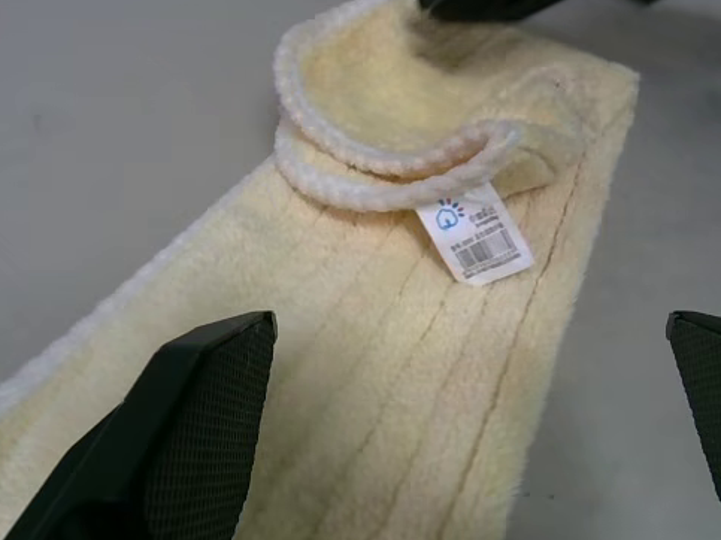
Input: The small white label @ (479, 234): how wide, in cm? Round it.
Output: 2cm
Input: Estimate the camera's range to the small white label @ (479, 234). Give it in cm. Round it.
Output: 17cm
